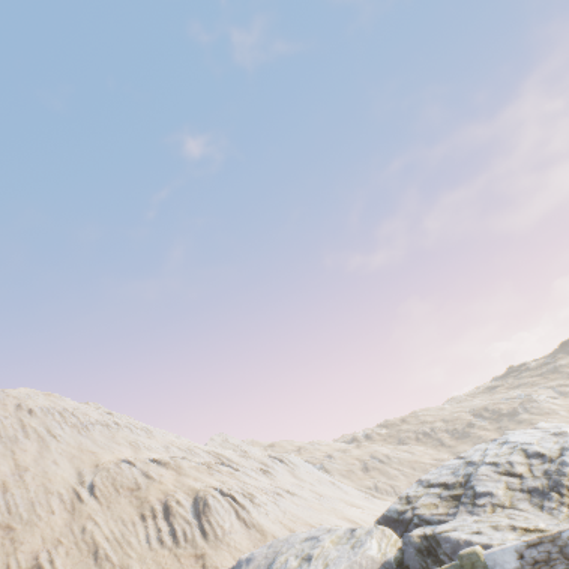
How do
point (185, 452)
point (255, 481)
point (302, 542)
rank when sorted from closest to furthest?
point (302, 542)
point (255, 481)
point (185, 452)

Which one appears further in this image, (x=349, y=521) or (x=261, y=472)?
(x=261, y=472)

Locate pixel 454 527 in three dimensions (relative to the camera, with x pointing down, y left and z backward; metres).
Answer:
(9.45, -6.42, -17.74)

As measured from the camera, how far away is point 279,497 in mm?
54330

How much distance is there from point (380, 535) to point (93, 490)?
43.7 metres

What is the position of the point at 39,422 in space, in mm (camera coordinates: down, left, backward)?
(22234, 38543, -70588)

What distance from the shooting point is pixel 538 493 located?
795 inches

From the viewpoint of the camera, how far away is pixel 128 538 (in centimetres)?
4236

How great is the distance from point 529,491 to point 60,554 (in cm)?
4010

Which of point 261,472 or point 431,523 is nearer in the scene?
point 431,523

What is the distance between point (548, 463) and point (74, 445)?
63.4 meters

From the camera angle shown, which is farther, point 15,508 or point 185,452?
point 185,452

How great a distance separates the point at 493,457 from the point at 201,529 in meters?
29.6

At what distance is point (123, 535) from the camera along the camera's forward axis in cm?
4289

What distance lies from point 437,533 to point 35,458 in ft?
192

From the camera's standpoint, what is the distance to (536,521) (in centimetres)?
1807

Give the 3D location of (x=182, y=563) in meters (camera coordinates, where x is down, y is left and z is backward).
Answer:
(24.41, 8.87, -38.16)

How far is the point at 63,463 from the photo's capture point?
59.6 m

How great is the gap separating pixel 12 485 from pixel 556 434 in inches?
2162

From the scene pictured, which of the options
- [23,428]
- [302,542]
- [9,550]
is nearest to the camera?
[302,542]

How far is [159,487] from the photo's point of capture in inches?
2049

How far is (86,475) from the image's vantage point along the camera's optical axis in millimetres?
56013

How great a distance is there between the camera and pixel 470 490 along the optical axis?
22125 mm
